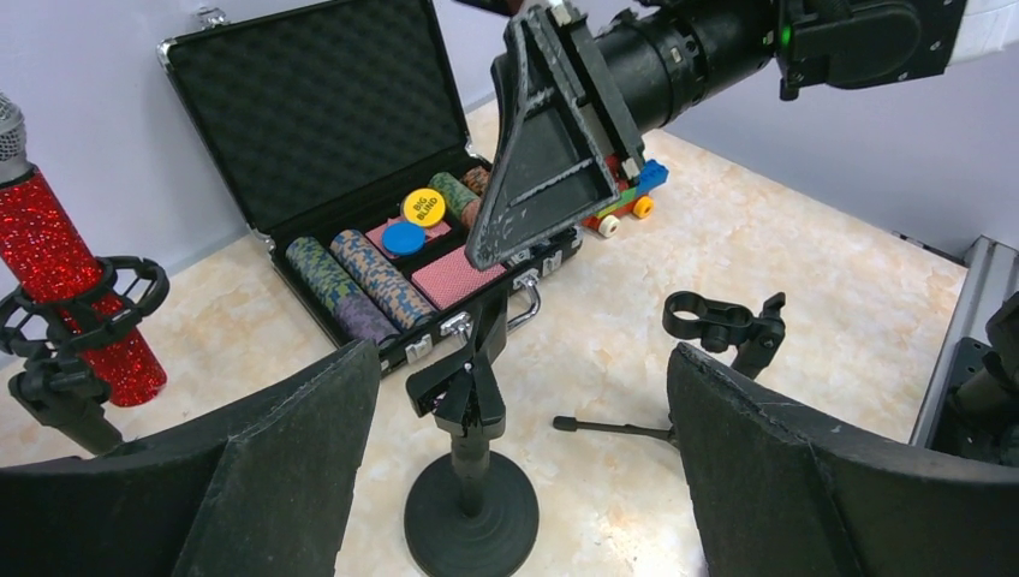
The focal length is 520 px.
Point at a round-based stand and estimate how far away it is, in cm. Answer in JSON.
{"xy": [478, 546], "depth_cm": 40.3}
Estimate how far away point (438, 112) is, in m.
0.671
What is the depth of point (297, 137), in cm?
57.2
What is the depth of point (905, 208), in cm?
73.1
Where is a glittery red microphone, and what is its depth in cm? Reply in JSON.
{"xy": [47, 257], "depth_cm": 30.5}
